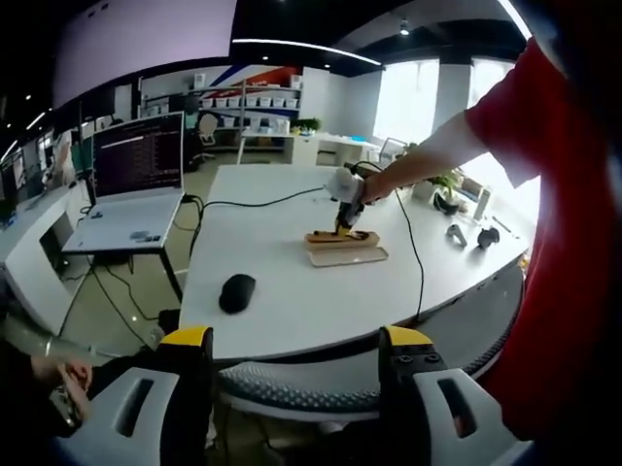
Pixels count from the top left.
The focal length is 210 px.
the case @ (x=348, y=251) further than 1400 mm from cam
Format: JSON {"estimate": false}
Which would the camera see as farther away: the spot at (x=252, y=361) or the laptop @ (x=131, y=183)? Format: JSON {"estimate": "laptop @ (x=131, y=183)"}
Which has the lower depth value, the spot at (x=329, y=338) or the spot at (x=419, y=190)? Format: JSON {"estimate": "spot at (x=329, y=338)"}
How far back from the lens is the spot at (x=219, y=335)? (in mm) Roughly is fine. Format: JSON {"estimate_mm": 324}
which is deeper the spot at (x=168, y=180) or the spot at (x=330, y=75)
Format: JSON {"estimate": "spot at (x=330, y=75)"}
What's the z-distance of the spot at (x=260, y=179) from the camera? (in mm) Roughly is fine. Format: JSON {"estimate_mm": 1030}
